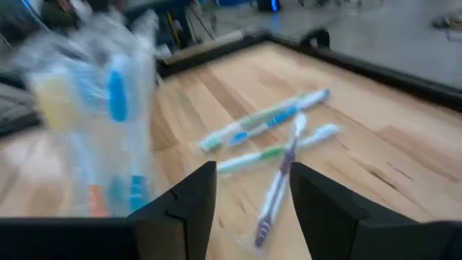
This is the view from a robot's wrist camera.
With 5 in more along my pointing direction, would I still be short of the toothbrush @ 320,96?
Yes
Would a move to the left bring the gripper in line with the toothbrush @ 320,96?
No
